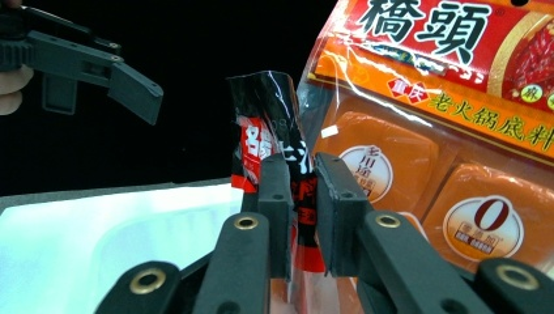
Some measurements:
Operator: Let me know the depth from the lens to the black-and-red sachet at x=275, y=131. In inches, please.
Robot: 4 in
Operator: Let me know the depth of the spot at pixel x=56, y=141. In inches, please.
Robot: 35 in
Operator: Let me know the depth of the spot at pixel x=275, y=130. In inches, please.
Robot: 4 in
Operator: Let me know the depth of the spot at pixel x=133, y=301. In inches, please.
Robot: 2 in
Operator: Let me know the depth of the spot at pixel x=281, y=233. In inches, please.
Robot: 3 in
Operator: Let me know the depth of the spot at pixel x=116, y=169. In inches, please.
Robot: 40 in
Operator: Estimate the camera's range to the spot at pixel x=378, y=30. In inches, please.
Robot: 7 in
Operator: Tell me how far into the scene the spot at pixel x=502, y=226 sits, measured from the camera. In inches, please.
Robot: 6 in
